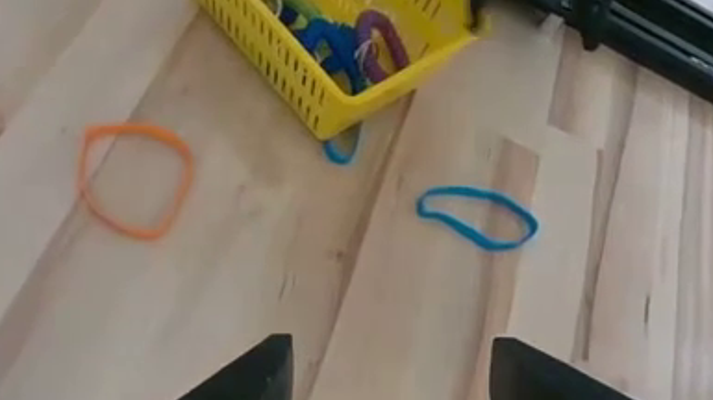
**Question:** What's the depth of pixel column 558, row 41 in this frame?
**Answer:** 45 cm

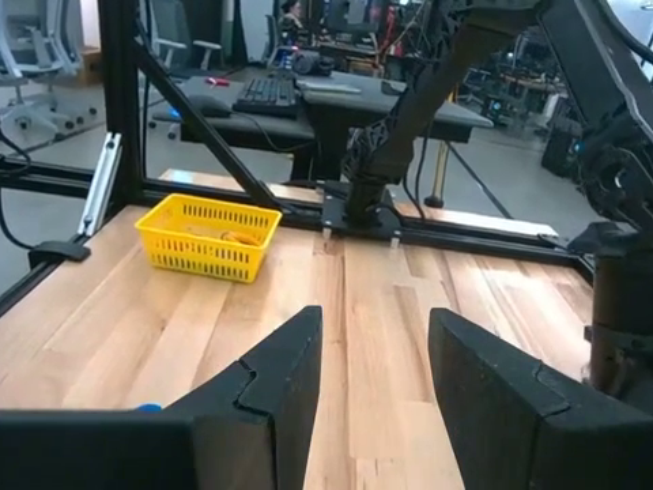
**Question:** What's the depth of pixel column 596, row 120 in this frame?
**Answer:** 30 cm

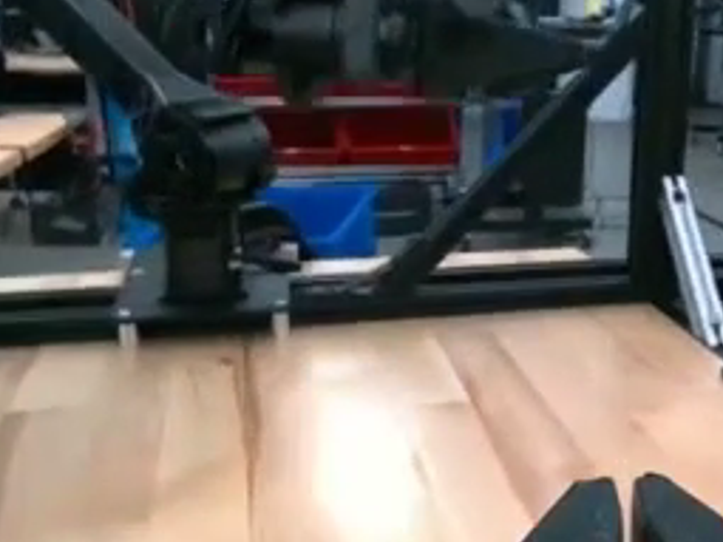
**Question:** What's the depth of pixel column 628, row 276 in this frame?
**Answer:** 77 cm

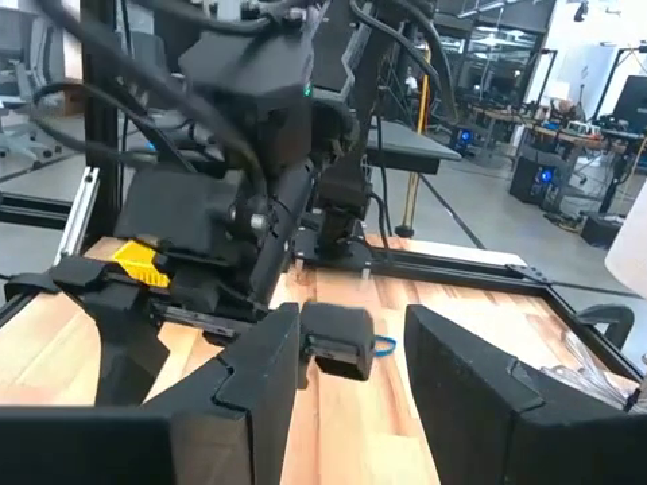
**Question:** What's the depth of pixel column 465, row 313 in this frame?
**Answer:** 64 cm

